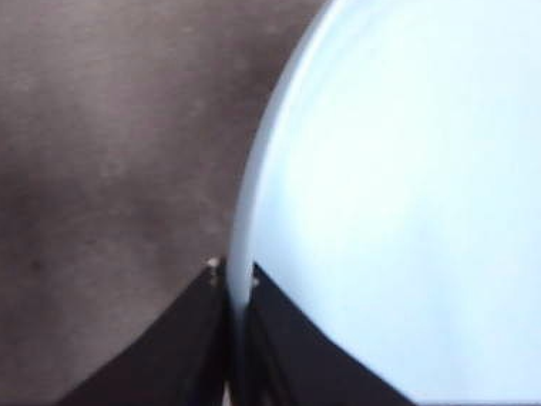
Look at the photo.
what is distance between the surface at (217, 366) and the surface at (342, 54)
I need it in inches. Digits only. 3.4
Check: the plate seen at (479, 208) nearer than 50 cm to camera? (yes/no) Yes.
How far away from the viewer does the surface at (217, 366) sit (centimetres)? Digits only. 11.1
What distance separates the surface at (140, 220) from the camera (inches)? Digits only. 13.7
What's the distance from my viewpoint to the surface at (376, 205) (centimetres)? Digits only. 16.9
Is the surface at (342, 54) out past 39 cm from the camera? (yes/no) No.
